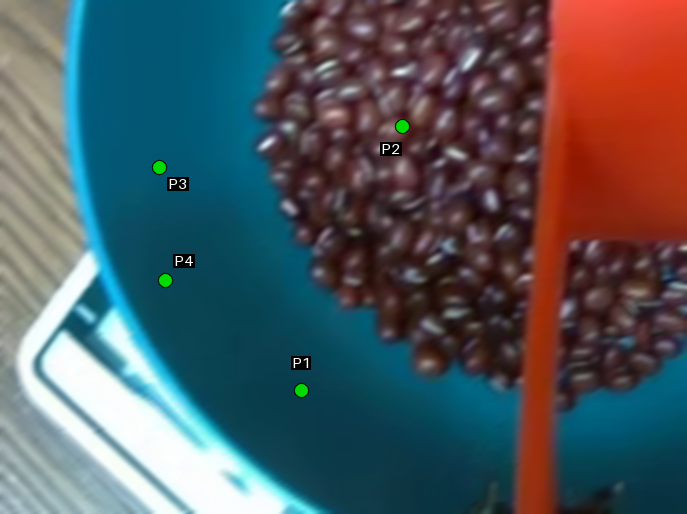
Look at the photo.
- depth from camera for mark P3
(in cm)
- 18.1 centimetres from the camera.
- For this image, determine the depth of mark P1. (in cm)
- Close to 18.1 centimetres.
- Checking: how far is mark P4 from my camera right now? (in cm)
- Estimated at 17.3 centimetres.
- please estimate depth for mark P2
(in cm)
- It's roughly 19.4 centimetres from the lens.
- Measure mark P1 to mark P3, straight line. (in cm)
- The distance is about 4.7 centimetres.
